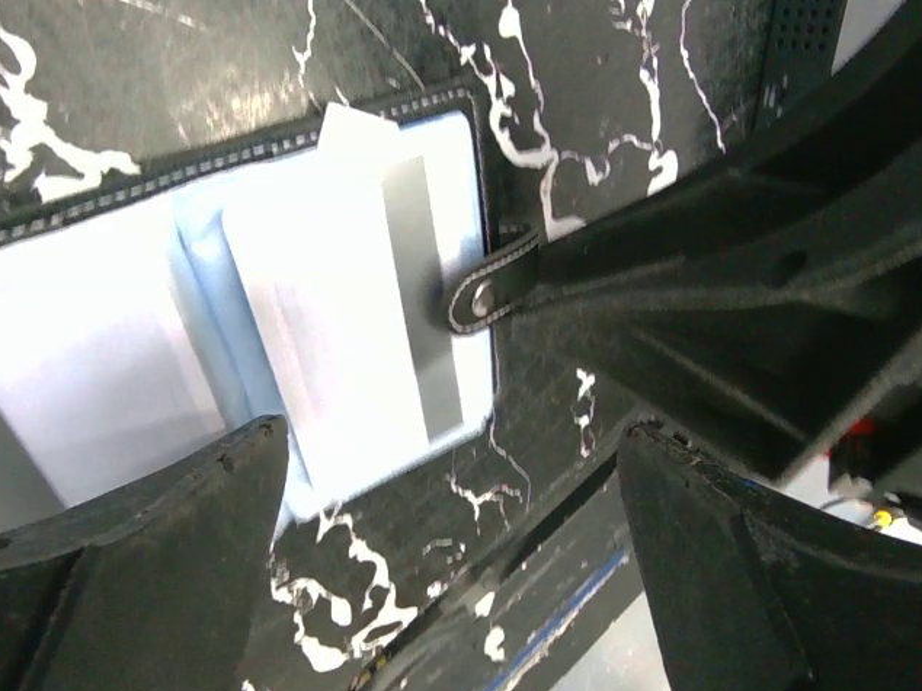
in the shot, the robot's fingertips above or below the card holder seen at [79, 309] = Below.
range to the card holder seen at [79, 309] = 117 mm.
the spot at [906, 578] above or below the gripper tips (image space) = Below.
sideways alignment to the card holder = Left: 69 mm.
